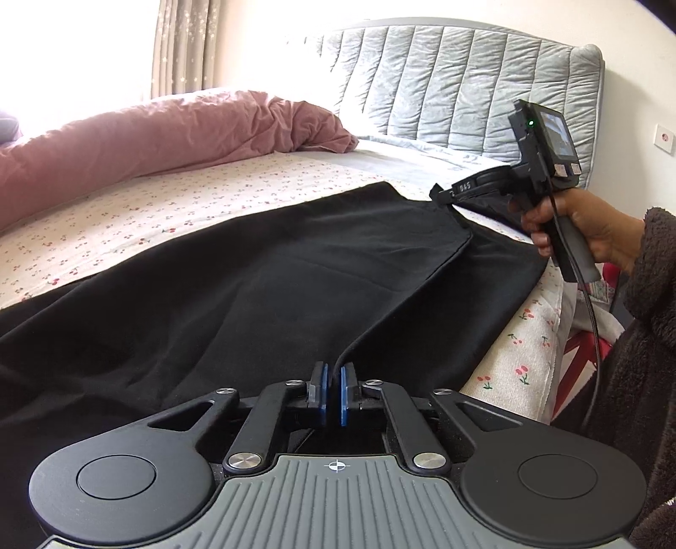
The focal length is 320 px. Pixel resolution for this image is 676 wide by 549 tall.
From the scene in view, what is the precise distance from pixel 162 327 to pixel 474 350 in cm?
20.9

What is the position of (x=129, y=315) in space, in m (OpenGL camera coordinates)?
(-0.144, -0.017, -0.181)

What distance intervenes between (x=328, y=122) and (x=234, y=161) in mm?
366

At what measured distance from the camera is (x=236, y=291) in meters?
0.233

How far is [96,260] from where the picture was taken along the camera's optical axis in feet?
0.876

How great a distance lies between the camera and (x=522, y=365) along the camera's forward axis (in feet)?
0.635

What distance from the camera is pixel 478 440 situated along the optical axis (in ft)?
0.211

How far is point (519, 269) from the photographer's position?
1.003 feet

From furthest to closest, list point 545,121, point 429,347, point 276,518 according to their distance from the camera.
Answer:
1. point 545,121
2. point 429,347
3. point 276,518

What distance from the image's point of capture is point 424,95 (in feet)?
3.400

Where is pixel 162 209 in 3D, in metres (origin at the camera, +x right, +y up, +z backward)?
(-0.264, 0.121, -0.404)

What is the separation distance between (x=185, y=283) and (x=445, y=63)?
4.172ft

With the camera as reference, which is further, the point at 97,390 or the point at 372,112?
the point at 372,112

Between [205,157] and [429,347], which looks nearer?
[429,347]

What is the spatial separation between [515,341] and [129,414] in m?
0.261

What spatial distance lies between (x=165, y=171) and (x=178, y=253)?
52.7cm

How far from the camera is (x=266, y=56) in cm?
164.1

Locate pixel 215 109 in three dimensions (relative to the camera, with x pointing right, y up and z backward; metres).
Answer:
(-0.320, 0.469, -0.672)

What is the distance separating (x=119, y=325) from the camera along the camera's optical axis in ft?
0.563

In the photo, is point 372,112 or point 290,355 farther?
point 372,112

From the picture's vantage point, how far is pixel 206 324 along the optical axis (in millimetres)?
196

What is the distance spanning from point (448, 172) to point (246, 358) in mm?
896

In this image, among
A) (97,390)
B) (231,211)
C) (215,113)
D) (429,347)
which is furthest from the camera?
(215,113)
